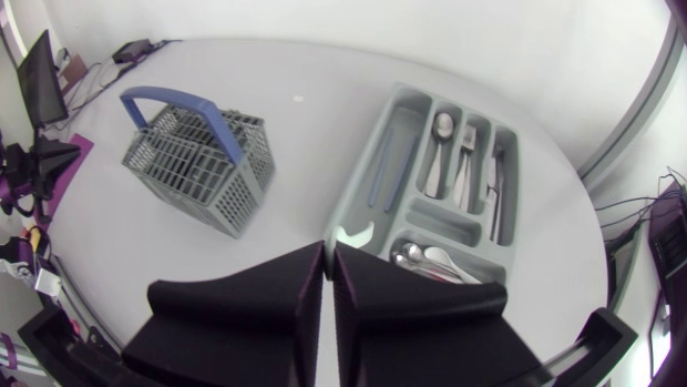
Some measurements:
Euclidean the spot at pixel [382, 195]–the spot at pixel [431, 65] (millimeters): 467
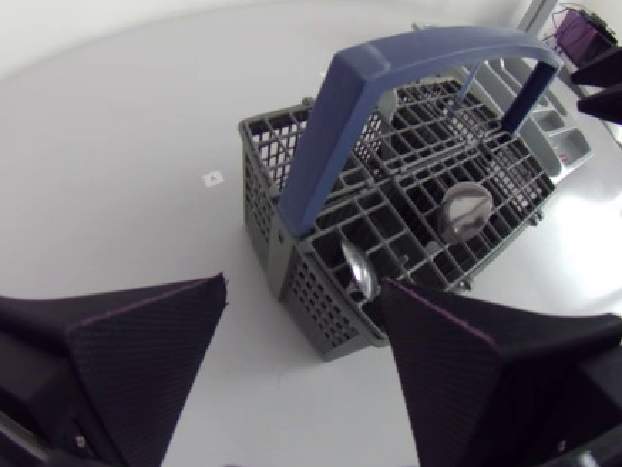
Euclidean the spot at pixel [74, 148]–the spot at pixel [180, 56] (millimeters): 207
